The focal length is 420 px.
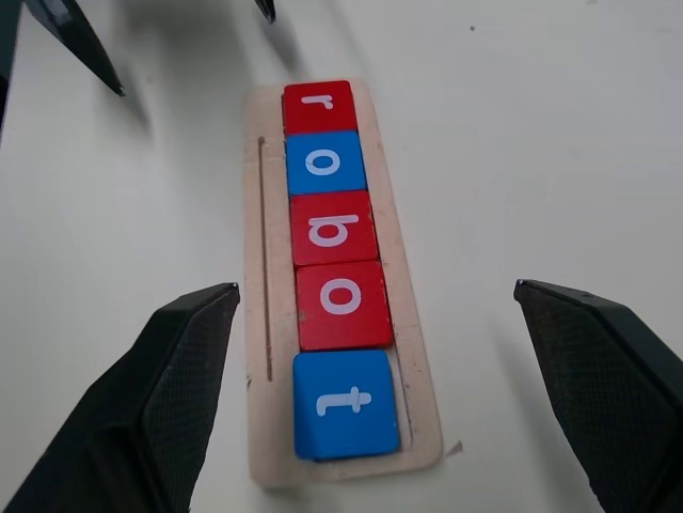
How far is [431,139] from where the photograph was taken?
0.192m

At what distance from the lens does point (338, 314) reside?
0.477 ft

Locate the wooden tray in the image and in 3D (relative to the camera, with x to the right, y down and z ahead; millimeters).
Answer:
(280, 310), at (-21, 20, 156)

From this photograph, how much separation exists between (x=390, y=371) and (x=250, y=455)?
0.053m

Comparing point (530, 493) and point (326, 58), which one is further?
point (326, 58)

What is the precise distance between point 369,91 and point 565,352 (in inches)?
6.26

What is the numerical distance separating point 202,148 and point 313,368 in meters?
0.117

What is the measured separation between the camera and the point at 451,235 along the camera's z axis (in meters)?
0.171

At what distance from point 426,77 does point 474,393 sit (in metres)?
0.150

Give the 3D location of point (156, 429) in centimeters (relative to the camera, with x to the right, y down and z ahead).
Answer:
(-2.6, 2.5, 6.1)

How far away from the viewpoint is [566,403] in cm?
8.5

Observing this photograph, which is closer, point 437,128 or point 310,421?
point 310,421

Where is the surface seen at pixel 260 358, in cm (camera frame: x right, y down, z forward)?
(-2.7, 3.6, 15.0)

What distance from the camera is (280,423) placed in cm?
13.8

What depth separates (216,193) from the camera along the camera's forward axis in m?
0.183

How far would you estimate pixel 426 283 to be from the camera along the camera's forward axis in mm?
162

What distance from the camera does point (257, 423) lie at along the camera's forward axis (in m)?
0.141

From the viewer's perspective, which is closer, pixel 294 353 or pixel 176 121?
pixel 294 353
